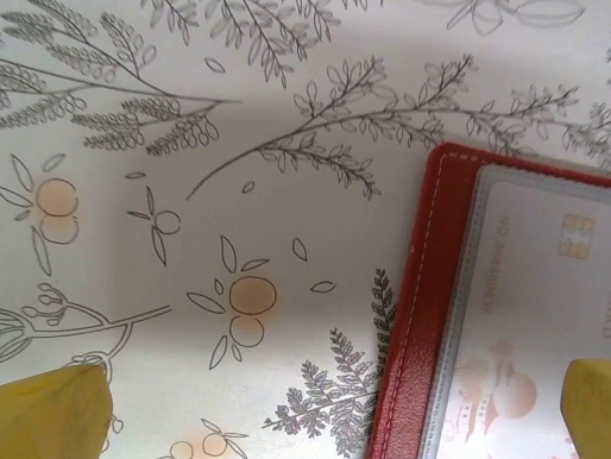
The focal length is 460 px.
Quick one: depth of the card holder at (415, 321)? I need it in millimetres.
It's about 127 millimetres away.
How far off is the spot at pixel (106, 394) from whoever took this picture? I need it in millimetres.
Looks like 97 millimetres.
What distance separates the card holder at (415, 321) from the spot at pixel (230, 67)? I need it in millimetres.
My estimate is 86 millimetres.
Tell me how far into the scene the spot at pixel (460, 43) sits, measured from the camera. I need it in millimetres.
Roughly 127 millimetres from the viewpoint.
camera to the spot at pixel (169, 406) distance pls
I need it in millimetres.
Its depth is about 131 millimetres.
